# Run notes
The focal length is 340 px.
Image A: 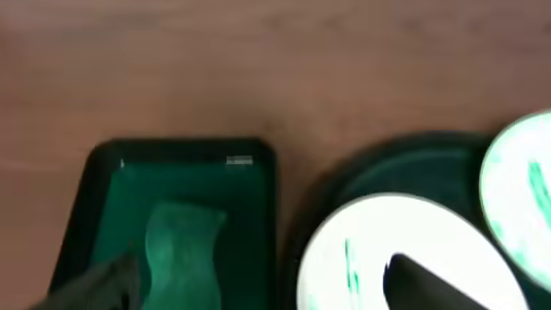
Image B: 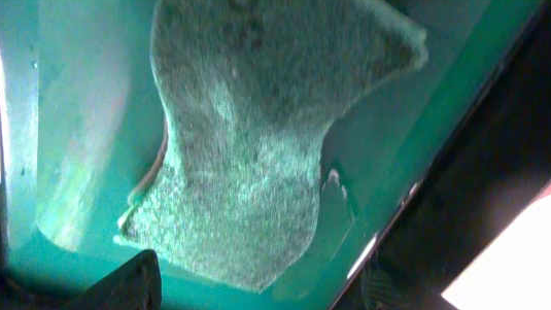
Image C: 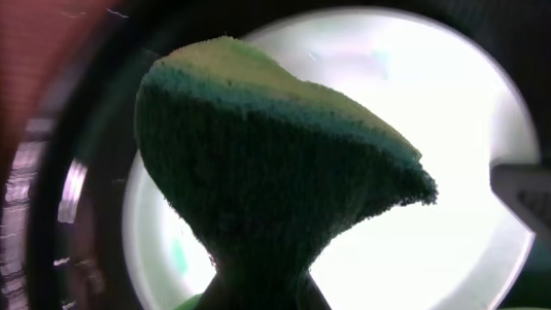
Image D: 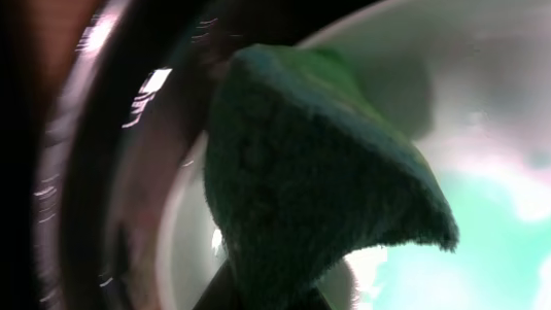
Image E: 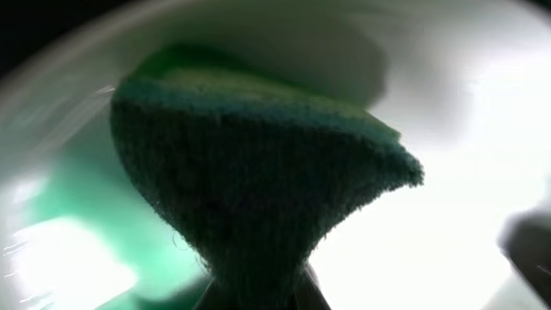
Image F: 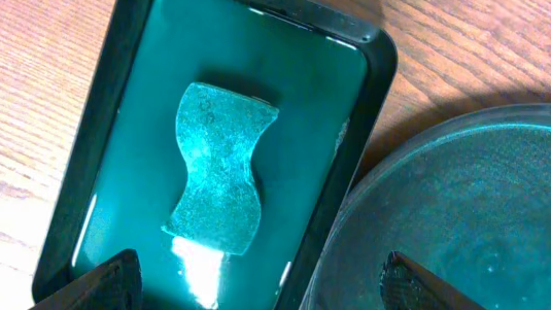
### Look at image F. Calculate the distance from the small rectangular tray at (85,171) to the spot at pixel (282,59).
Roughly 169 millimetres

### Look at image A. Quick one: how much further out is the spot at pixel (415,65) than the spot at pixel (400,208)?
Roughly 118 millimetres

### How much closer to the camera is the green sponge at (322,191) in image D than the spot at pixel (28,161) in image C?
65 millimetres

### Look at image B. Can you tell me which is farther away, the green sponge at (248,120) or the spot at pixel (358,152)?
The spot at pixel (358,152)

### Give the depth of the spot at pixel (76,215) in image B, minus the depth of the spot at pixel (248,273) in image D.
75 millimetres

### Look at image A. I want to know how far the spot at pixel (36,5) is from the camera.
Roughly 504 millimetres

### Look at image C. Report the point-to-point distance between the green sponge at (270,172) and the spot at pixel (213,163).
Roughly 12 millimetres

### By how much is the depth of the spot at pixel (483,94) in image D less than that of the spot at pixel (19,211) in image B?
60 millimetres

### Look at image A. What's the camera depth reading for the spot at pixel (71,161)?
Roughly 366 millimetres

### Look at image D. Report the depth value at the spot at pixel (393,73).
Roughly 97 millimetres

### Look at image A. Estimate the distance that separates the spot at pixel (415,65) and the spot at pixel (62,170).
Roughly 447 millimetres

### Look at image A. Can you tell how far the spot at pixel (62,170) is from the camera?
Roughly 361 millimetres

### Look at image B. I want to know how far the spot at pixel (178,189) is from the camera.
Roughly 113 millimetres

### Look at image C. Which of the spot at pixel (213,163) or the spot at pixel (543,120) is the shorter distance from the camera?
The spot at pixel (213,163)

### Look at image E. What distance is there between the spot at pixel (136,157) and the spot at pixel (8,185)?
Roughly 34 millimetres

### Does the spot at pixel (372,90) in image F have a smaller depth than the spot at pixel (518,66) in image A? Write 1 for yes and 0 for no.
1

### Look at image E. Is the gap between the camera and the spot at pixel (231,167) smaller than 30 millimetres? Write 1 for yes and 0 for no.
0

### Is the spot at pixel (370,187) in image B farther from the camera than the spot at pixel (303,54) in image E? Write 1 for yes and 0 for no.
1

